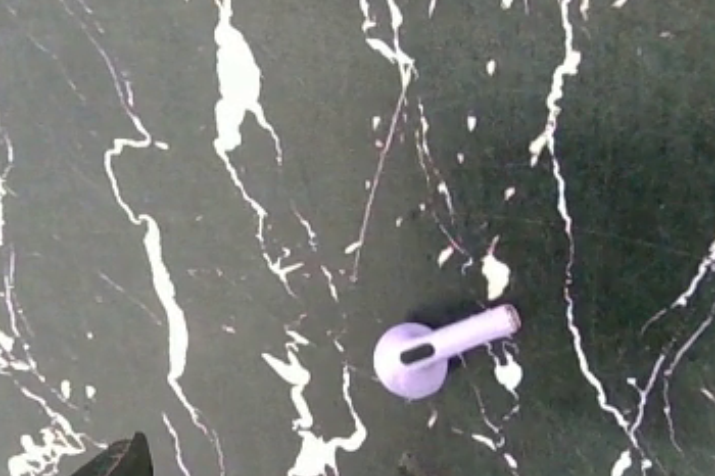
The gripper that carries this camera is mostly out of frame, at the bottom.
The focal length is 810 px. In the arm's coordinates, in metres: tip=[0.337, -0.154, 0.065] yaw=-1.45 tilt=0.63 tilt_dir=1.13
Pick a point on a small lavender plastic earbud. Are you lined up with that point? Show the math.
Small lavender plastic earbud: at (438, 350)
Spot straight below the gripper: (381, 346)
Error right in the picture: about 0.016 m
Error up in the picture: about 0.007 m
Picture right, in the arm's axes = (cos(yaw), sin(yaw)) = (cos(-1.45), sin(-1.45)) = (0.121, -0.993)
Picture up, in the arm's axes = (-sin(yaw), cos(yaw)) = (0.993, 0.121)
Move = error right * picture right + error up * picture up = 0.016 * (0.121, -0.993) + 0.007 * (0.993, 0.121) = (0.009, -0.015) m
New position = tip + move = (0.337, -0.154) + (0.009, -0.015) = (0.346, -0.169) m
Length of the move = sqrt(0.009^2 + (-0.015)^2) = 0.017 m
Lined up (within 0.02 m)? 0.017 < 0.02, so yes
